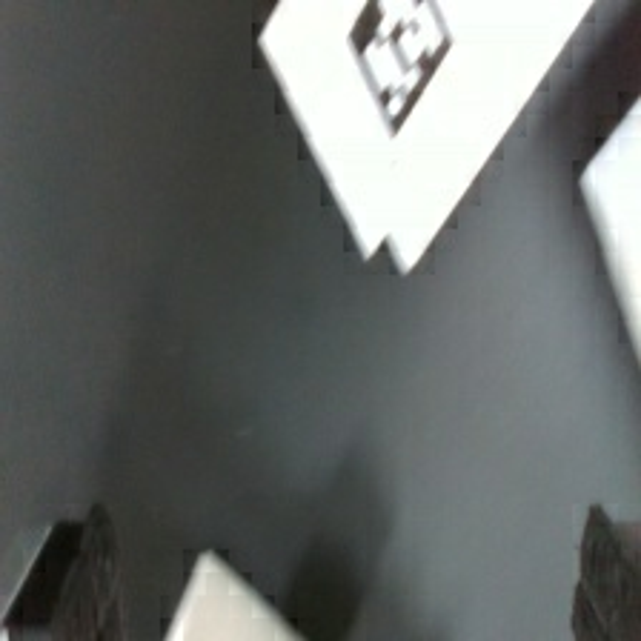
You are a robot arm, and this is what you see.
> how far away is pixel (568, 81) from the camera in this shot
Use mm.
128
> More than 200 millimeters between the camera and pixel (424, 324)?
no
> Could you tell me how far apart pixel (4, 476) and pixel (424, 324) really are (mm)?
150
> Is pixel (198, 170) located more distant from the camera compared to pixel (4, 476)?
no
> i need the depth for pixel (625, 198)
Use mm.
129
> Based on this photo, what's the distance between pixel (625, 198) and pixel (198, 170) (mm)?
124
> So how far away from us is pixel (407, 50) in this picture (mm)?
115
